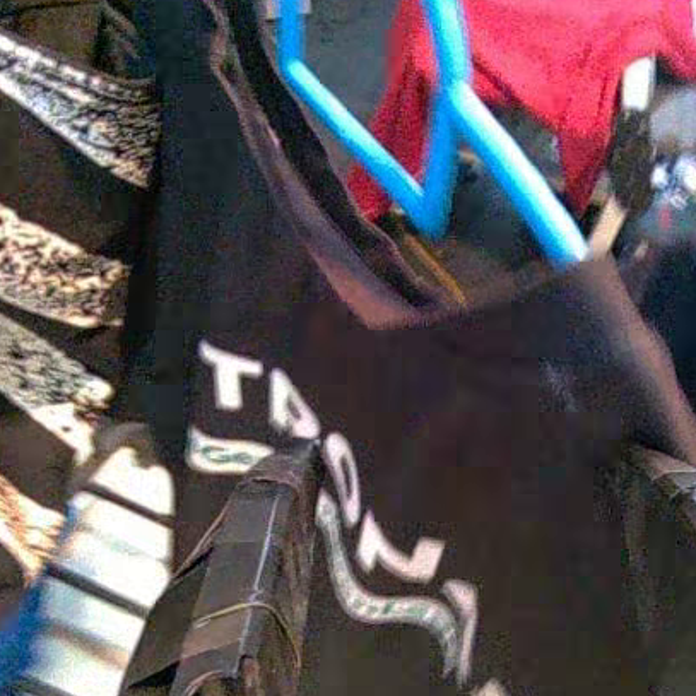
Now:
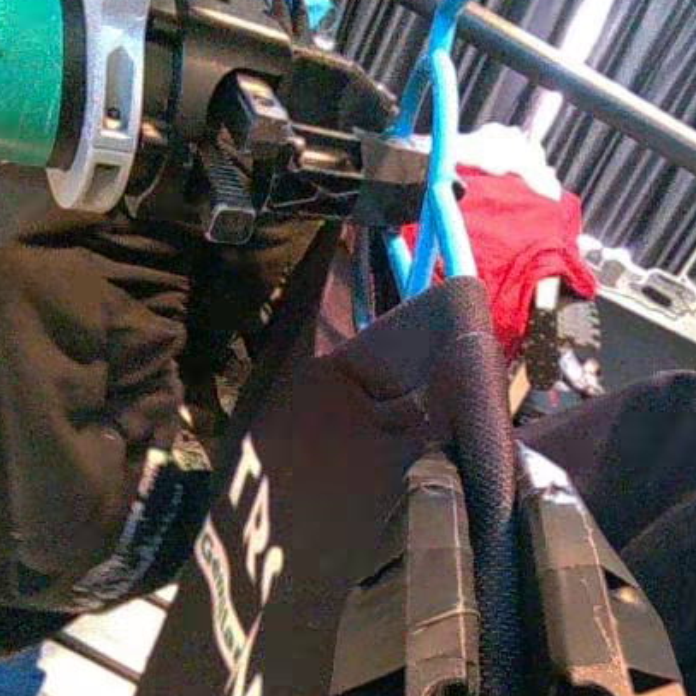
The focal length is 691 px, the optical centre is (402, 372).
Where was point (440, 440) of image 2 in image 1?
on the gripper
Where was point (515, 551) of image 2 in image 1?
on the gripper
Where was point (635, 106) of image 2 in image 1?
out of view
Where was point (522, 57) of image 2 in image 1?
out of view
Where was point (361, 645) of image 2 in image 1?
on the gripper
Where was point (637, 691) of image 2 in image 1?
on the gripper
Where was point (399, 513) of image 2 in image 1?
on the gripper
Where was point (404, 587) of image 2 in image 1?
on the gripper
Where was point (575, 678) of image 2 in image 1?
on the gripper
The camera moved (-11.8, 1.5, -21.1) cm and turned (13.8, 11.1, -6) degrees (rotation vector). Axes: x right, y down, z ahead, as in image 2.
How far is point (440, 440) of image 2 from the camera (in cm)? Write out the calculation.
In image 1: it moves with the camera, so can't triangulate
Depth by eye: about 10.1 cm
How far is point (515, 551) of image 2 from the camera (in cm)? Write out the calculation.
In image 1: it moves with the camera, so can't triangulate
Depth by eye: about 8.2 cm
